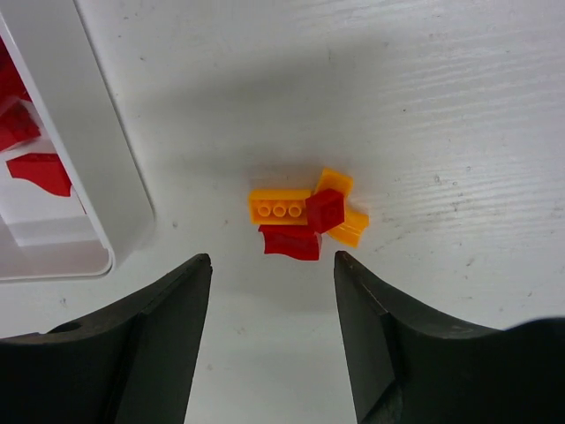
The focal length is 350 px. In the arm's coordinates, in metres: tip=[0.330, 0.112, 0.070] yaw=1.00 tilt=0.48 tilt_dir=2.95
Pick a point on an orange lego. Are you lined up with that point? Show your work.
Orange lego: pixel (271, 207)
Where the gripper would land: (287, 224)
Gap right in the image ≈ -0.008 m
Gap up in the image ≈ 0.009 m
Image right, in the arm's axes = (cos(yaw), sin(yaw)) = (cos(1.00), sin(1.00)) = (0.540, 0.841)
Image up, in the arm's axes = (-sin(yaw), cos(yaw)) = (-0.841, 0.540)
Move = gap right * image right + gap up * image up = -0.008 * (0.540, 0.841) + 0.009 * (-0.841, 0.540) = (-0.012, -0.002) m
Target = tip + move = (0.330, 0.112) + (-0.012, -0.002) = (0.318, 0.110) m
Distance to move = sqrt((-0.012)^2 + (-0.002)^2) = 0.012 m
Lined up (within 0.02 m)? 0.012 < 0.02, so yes
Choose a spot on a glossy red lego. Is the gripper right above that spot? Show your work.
Glossy red lego: pixel (297, 242)
Where the gripper would land: (287, 224)
Gap right in the image ≈ 0.005 m
Gap up in the image ≈ -0.009 m
Image right, in the arm's axes = (cos(yaw), sin(yaw)) = (cos(1.00), sin(1.00)) = (0.540, 0.841)
Image up, in the arm's axes = (-sin(yaw), cos(yaw)) = (-0.841, 0.540)
Move = gap right * image right + gap up * image up = 0.005 * (0.540, 0.841) + (-0.009) * (-0.841, 0.540) = (0.010, -0.001) m
Target = tip + move = (0.330, 0.112) + (0.010, -0.001) = (0.340, 0.111) m
Distance to move = sqrt(0.010^2 + (-0.001)^2) = 0.010 m
Lined up (within 0.02 m)? 0.010 < 0.02, so yes
